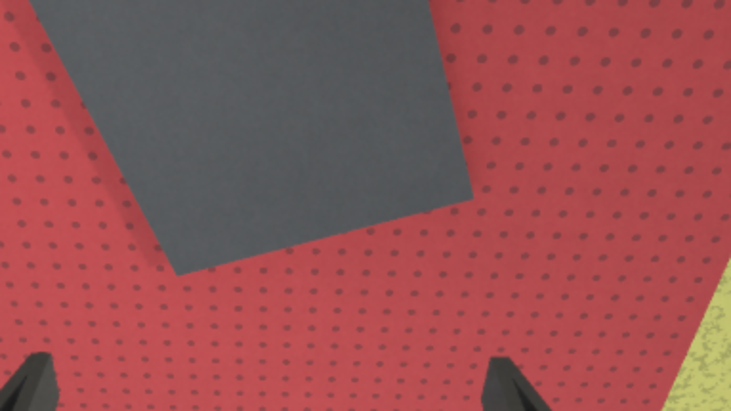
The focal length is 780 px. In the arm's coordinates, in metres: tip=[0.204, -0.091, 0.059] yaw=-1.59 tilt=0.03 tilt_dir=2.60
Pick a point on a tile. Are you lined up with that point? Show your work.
Tile: at (268, 75)
Going straight down, the gripper lands at: (280, 86)
Error right in the image ~ -0.004 m
Error up in the image ~ 0.003 m
Image right, in the arm's axes = (cos(yaw), sin(yaw)) = (cos(-1.59), sin(-1.59)) = (-0.019, -1.000)
Image up, in the arm's axes = (-sin(yaw), cos(yaw)) = (1.000, -0.019)
Move = error right * image right + error up * image up = -0.004 * (-0.019, -1.000) + 0.003 * (1.000, -0.019) = (0.003, 0.004) m
Goal = tip + move = (0.204, -0.091) + (0.003, 0.004) = (0.207, -0.087) m
Distance to move = sqrt(0.003**2 + 0.004**2) = 0.005 m
Lined up (within 0.02 m)? 0.005 < 0.02, so yes
